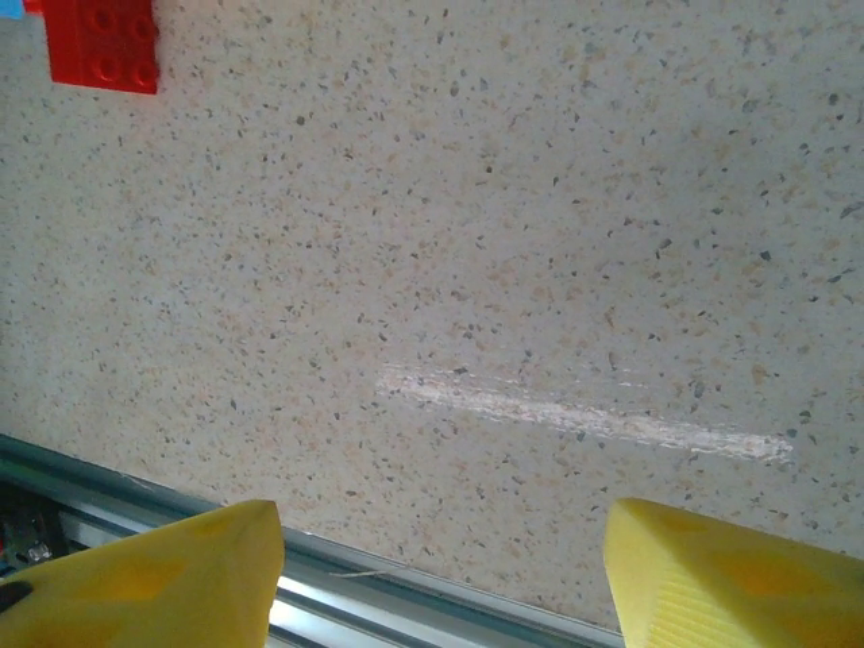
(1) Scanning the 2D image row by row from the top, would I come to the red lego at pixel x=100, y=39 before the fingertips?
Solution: yes
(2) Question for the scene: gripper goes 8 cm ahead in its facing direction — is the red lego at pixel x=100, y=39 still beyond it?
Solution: yes
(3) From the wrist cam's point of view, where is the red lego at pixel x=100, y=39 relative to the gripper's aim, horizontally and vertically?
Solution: left: 12.8 cm, up: 8.3 cm
